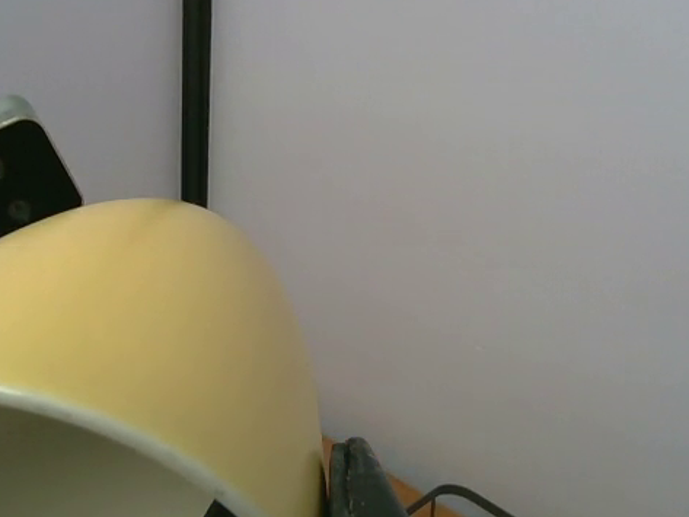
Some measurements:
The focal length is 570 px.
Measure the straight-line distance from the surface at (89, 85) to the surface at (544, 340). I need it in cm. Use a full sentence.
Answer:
In the real scene, the surface at (89, 85) and the surface at (544, 340) are separated by 59.9 centimeters, point to point.
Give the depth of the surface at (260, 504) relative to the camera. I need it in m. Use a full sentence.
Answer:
Looking through the camera, the surface at (260, 504) is about 0.065 meters away.
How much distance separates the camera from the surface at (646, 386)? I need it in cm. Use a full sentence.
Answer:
The distance from the camera to the surface at (646, 386) is 49.1 centimeters.
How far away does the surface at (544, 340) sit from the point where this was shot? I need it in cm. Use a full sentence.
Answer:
Along the camera's viewing axis, the surface at (544, 340) is 54.0 centimeters out.
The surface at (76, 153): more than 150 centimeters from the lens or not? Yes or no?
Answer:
no
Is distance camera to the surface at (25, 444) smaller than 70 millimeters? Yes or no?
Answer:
no
